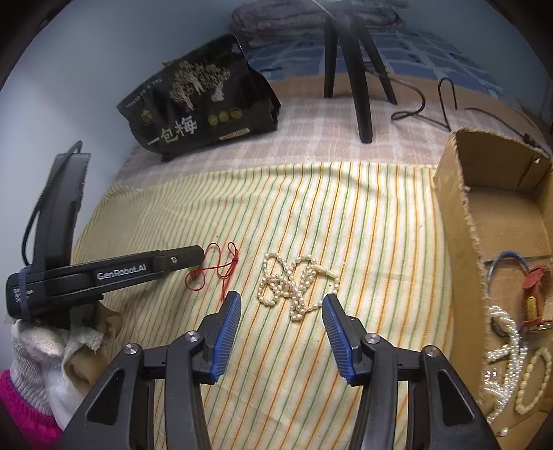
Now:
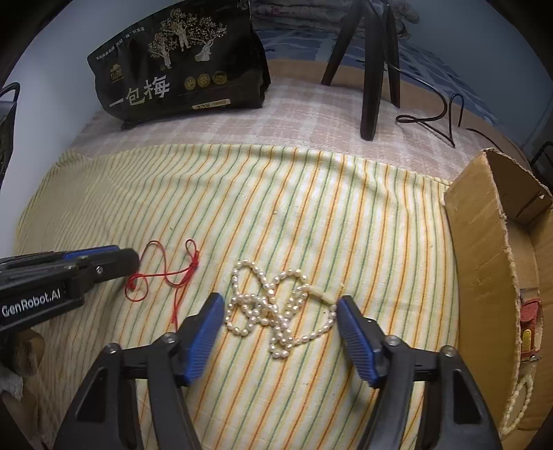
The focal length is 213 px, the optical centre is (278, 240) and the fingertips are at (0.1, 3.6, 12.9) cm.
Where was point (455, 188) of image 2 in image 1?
[438, 172]
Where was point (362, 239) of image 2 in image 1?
[358, 227]
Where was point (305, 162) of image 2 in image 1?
[311, 173]
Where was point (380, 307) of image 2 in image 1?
[376, 278]
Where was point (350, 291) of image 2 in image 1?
[350, 268]
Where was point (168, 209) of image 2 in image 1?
[213, 222]
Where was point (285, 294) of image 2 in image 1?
[300, 273]
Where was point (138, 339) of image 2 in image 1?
[195, 319]
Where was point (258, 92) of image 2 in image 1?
[271, 118]
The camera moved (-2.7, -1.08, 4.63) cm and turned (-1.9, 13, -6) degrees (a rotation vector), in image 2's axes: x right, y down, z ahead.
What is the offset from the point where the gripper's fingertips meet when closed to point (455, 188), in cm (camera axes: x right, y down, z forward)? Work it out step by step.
Same point in image 1: (438, 172)
Lens distortion: too large to triangulate
Estimated depth ≈ 11.8 cm
Right of the camera ≈ 13.7 cm
Down from the camera ≈ -4.0 cm
Offset = (right, down, depth) - fingertips = (13.7, -4.0, 11.8) - (0.1, 3.6, 12.9) = (13.6, -7.6, -1.1) cm
Would closing now pinch that exact spot? no
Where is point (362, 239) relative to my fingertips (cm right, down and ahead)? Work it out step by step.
Same point in image 1: (358, 227)
Lens distortion: small
Corrected for the turn = (358, 227) rotated by (1.9, -13, 6) degrees = (308, 226)
Parallax in x = 308 - 362 = -54 px
Pixels from centre = 308 - 278 = 30 px
Depth = (focal length * move right - pixels from centre * move ahead) / parallax = (213 * (-2.7) - 30 * 4.63) / (-54) = (-575.1 - 138.9) / (-54) = -714 / (-54) = 13.2 cm
Right of the camera ≈ 5.5 cm
Down from the camera ≈ -0.1 cm
Offset = (right, down, depth) - fingertips = (5.5, -0.1, 13.2) - (0.1, 3.6, 12.9) = (5.4, -3.7, 0.3) cm
Would closing now pinch that exact spot? no
